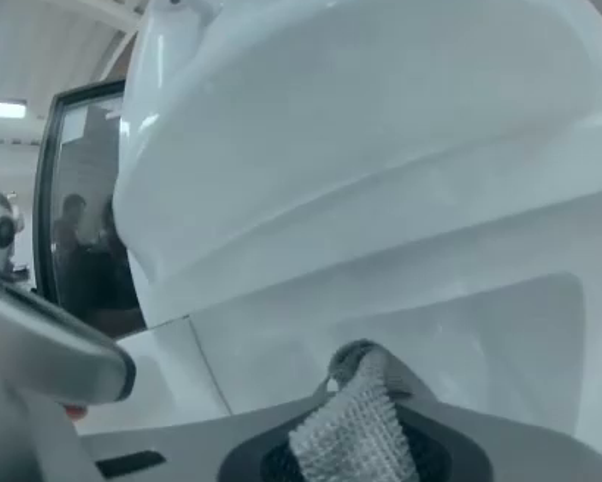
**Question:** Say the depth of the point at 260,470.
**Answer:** 43 millimetres

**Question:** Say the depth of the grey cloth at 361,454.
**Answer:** 53 millimetres

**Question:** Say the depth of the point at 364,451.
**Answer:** 53 millimetres

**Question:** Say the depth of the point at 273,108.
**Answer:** 125 millimetres

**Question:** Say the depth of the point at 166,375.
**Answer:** 152 millimetres

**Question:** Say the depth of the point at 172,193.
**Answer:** 163 millimetres

